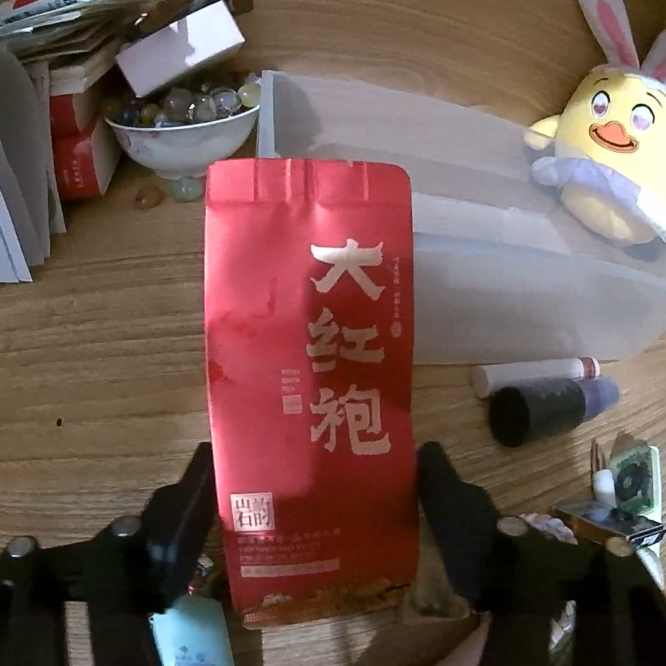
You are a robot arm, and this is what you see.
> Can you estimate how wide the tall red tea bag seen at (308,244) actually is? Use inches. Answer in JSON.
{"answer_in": 2.1}
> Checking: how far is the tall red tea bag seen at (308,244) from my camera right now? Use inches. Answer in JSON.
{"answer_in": 3.7}
